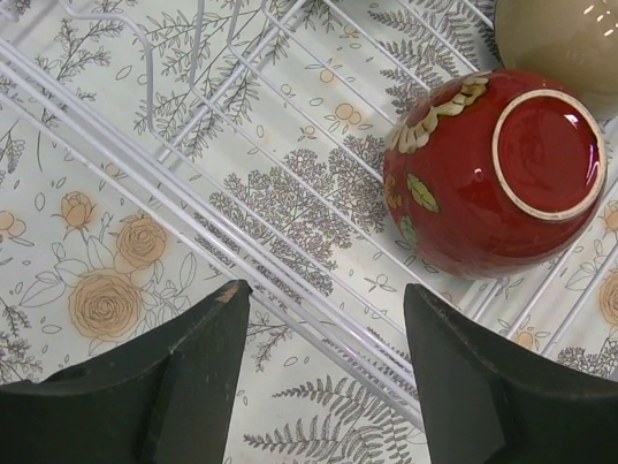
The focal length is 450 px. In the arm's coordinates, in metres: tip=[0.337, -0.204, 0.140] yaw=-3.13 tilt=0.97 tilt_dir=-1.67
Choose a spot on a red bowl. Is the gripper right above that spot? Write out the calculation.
Red bowl: at (495, 159)
Where the gripper would land: (295, 284)
Gap right in the image ≈ 0.078 m
Gap up in the image ≈ 0.056 m
Image right, in the arm's axes = (cos(yaw), sin(yaw)) = (cos(-3.13), sin(-3.13)) = (-1.000, -0.012)
Image up, in the arm's axes = (-sin(yaw), cos(yaw)) = (0.012, -1.000)
Move = gap right × image right + gap up × image up = 0.078 × (-1.000, -0.012) + 0.056 × (0.012, -1.000) = (-0.077, -0.057) m
Target = tip + move = (0.337, -0.204) + (-0.077, -0.057) = (0.260, -0.261) m
Distance to move = √((-0.077)² + (-0.057)²) = 0.096 m
Lined up (within 0.02 m)? 0.096 ≥ 0.02, so no
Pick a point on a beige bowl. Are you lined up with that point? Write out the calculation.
Beige bowl: at (603, 25)
Where the gripper would land: (295, 284)
Gap right in the image ≈ 0.146 m
Gap up in the image ≈ 0.130 m
Image right, in the arm's axes = (cos(yaw), sin(yaw)) = (cos(-3.13), sin(-3.13)) = (-1.000, -0.012)
Image up, in the arm's axes = (-sin(yaw), cos(yaw)) = (0.012, -1.000)
Move = gap right × image right + gap up × image up = 0.146 × (-1.000, -0.012) + 0.130 × (0.012, -1.000) = (-0.144, -0.132) m
Target = tip + move = (0.337, -0.204) + (-0.144, -0.132) = (0.193, -0.336) m
Distance to move = √((-0.144)² + (-0.132)²) = 0.195 m
Lined up (within 0.02 m)? 0.195 ≥ 0.02, so no
